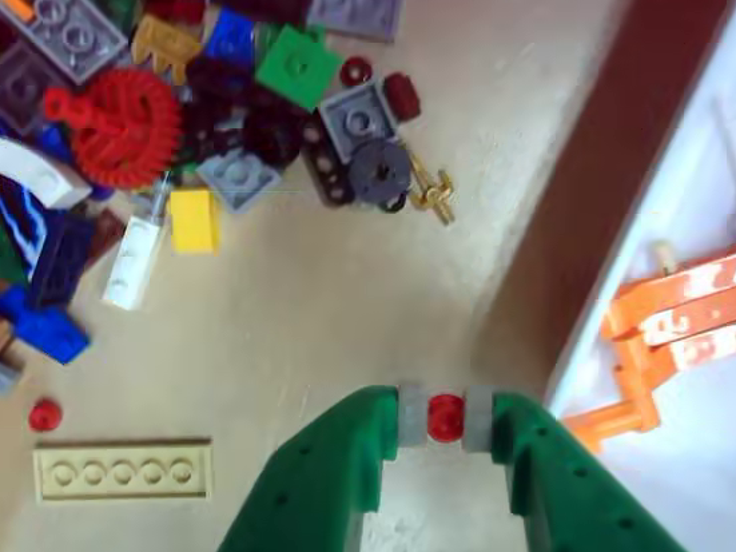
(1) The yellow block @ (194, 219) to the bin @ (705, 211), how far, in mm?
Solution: 147 mm.
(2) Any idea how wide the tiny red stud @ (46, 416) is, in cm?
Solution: 1.1 cm.
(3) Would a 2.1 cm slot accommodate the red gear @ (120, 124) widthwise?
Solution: No.
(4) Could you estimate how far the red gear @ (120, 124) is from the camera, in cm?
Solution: 12.7 cm.
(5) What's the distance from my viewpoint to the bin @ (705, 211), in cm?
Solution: 13.3 cm.
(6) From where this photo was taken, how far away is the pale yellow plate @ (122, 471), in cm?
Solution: 15.3 cm.
